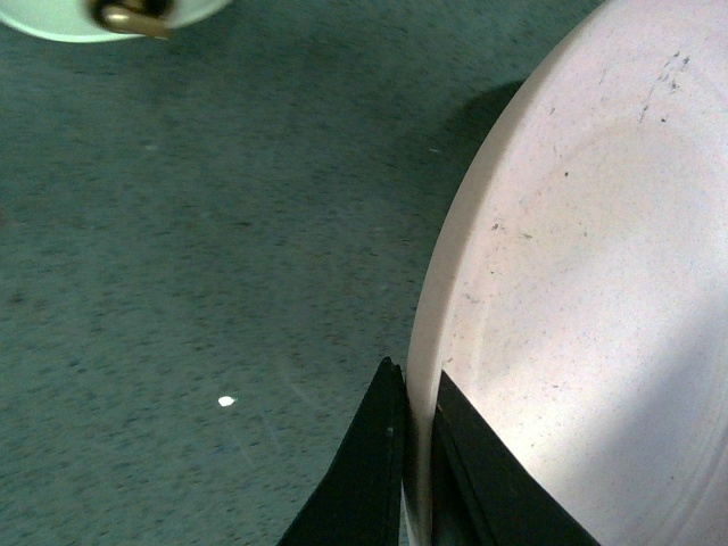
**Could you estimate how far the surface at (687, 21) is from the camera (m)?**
~0.115 m.

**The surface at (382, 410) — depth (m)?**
~0.081 m.

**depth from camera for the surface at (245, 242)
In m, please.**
~0.257 m.

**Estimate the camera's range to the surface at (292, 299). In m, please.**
~0.263 m.

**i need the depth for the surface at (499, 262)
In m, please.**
~0.112 m.

